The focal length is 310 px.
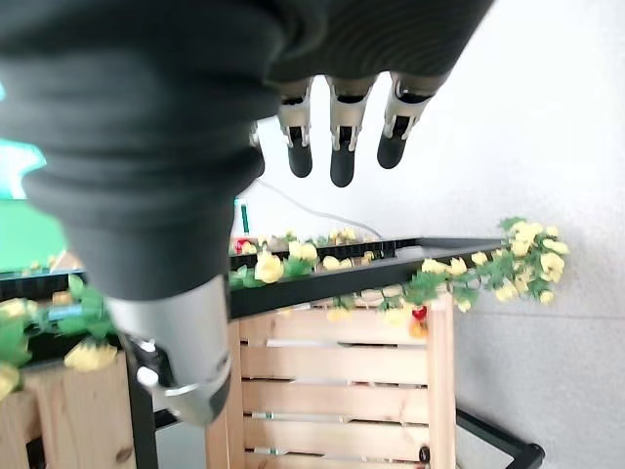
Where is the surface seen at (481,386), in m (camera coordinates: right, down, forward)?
(0.447, 0.333, 0.751)

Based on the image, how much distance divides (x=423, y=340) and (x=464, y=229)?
369 mm

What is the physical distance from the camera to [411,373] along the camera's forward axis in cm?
55.0

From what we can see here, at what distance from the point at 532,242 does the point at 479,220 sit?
180 millimetres

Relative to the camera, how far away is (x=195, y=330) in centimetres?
7.3

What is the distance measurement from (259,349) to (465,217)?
23.35 inches

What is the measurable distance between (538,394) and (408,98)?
80.8 cm

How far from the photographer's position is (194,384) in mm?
79

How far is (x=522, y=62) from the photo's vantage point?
680 mm

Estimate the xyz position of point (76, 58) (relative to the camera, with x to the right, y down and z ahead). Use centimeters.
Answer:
(-3.0, -2.6, 4.2)

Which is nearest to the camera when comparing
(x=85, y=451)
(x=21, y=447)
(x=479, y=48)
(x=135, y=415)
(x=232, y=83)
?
(x=232, y=83)

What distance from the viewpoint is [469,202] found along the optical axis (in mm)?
768

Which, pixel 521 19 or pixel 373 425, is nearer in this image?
pixel 373 425

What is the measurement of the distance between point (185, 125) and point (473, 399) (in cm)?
93.6

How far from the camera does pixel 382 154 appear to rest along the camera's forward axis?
0.172m

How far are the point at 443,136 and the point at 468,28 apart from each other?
0.855 meters

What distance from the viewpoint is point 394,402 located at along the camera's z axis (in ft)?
1.806

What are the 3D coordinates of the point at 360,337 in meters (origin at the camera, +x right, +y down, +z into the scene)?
(0.115, 0.161, 0.565)

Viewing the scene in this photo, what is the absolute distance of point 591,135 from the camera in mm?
594

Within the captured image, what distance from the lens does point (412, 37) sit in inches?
2.74

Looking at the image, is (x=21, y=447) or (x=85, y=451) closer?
(x=21, y=447)

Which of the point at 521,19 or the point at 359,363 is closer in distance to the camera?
the point at 359,363

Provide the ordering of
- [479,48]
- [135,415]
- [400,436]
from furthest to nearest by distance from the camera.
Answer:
[479,48], [400,436], [135,415]
